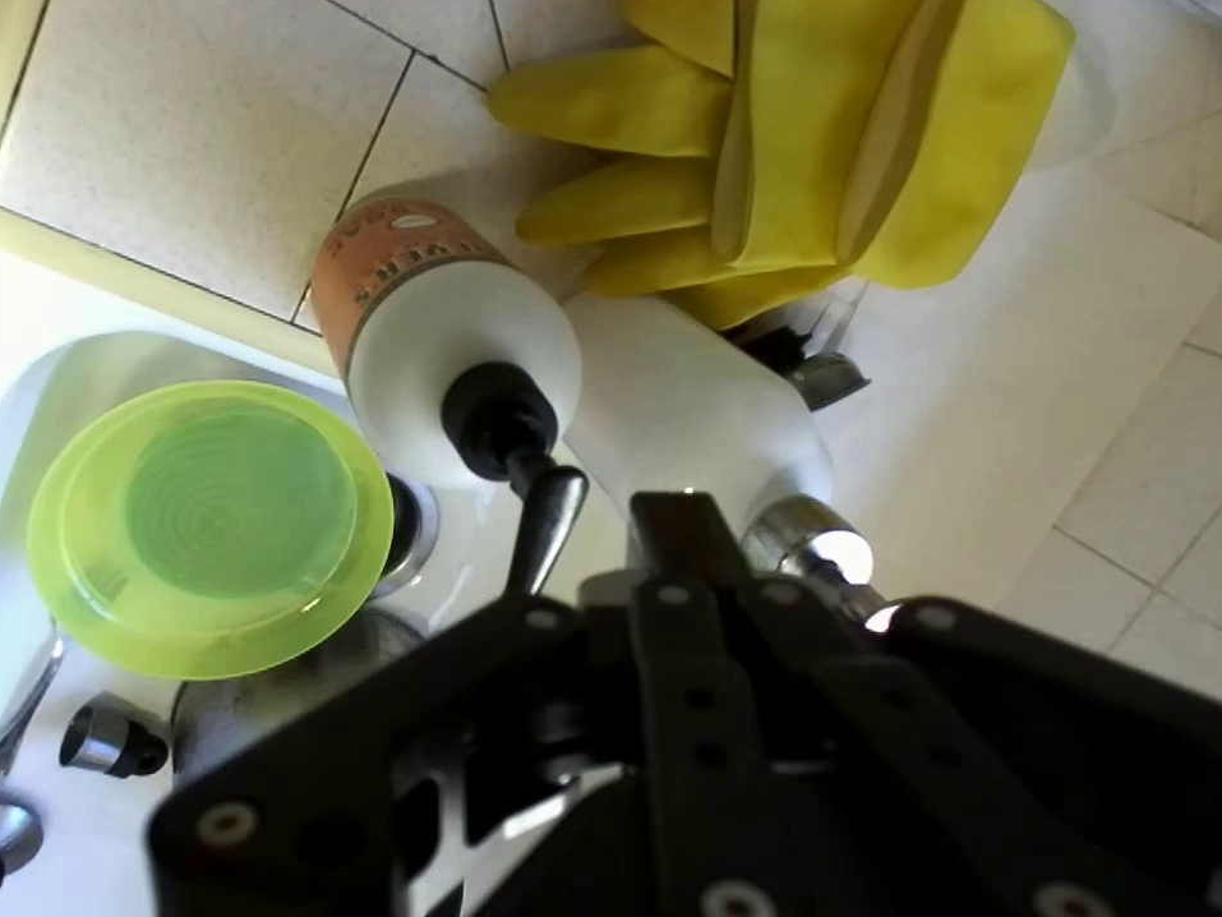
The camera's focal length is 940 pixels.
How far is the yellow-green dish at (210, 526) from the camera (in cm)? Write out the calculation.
Real span ≈ 18.6 cm
Edge pixels: (30, 564), (391, 494)
Span in the image = √((391 − 30)² + (564 − 494)²) = 368 px
Distance from the camera = focal length × real span ÷ span in the image = 940 × 18.6 ÷ 368 = 47.5 cm
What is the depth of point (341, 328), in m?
0.277
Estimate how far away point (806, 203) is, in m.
0.356
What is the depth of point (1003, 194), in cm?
39.3
